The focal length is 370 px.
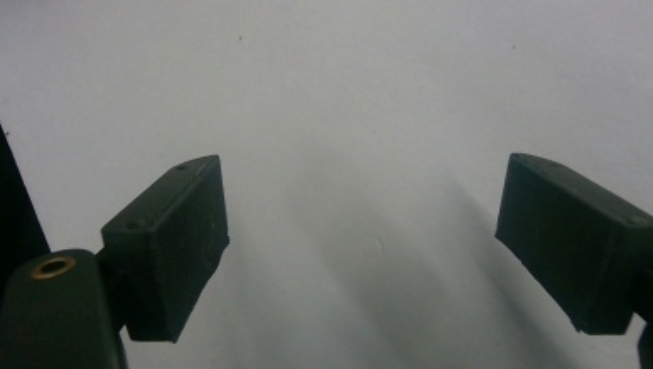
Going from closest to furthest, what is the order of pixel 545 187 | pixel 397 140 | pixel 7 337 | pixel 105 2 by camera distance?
pixel 7 337
pixel 545 187
pixel 397 140
pixel 105 2

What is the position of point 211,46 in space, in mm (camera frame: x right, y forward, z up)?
(-51, 165, 62)

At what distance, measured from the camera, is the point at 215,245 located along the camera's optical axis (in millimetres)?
95

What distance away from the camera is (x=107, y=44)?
7.08 inches

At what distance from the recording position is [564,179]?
0.248ft

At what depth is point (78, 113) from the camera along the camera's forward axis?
168mm

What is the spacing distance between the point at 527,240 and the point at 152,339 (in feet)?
0.28

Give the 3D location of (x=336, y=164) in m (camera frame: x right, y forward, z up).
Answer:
(0.004, 0.133, 0.007)

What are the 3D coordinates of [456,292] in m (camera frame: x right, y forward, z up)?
(0.040, 0.110, -0.033)

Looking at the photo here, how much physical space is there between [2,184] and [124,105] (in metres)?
0.06

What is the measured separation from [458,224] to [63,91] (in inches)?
7.28

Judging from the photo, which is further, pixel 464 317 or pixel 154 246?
pixel 464 317

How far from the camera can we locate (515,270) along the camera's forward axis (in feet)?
0.36

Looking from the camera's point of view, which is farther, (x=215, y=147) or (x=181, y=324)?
(x=215, y=147)

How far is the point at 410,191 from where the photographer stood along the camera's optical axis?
12.4cm

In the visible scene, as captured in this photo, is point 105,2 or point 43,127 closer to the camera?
point 43,127

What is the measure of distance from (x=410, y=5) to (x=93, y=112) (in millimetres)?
146

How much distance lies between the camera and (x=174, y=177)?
0.09 meters

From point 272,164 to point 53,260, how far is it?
0.260ft

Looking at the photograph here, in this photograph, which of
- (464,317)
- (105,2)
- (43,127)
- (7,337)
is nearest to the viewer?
(7,337)

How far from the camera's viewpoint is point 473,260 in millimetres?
112

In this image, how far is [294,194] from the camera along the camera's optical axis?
0.435ft

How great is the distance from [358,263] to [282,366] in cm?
4.0
